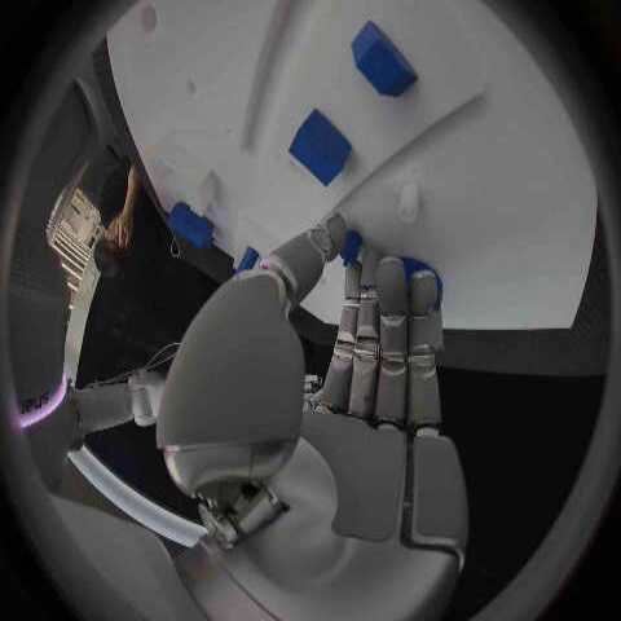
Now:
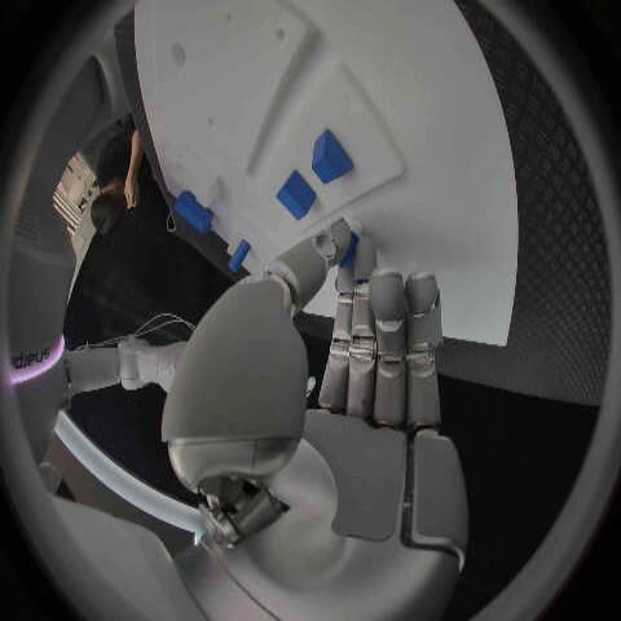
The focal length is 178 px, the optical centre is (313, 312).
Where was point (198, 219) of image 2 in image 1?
[197, 233]
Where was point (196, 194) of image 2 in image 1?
[189, 203]
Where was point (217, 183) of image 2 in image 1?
[211, 178]
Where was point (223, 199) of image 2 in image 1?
[220, 201]
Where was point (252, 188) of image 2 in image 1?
[253, 171]
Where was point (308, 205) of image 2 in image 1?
[340, 160]
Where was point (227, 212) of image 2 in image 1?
[227, 217]
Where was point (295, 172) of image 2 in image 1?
[315, 113]
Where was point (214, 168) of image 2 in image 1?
[204, 160]
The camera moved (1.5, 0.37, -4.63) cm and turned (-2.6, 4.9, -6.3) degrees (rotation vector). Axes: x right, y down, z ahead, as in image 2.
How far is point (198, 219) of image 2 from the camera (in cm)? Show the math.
Same point in image 1: (197, 233)
Lens distortion: too large to triangulate
Depth by eye ≈ 22.1 cm
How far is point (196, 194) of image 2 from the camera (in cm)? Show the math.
Same point in image 1: (189, 203)
Lens distortion: too large to triangulate
Depth by eye ≈ 19.6 cm
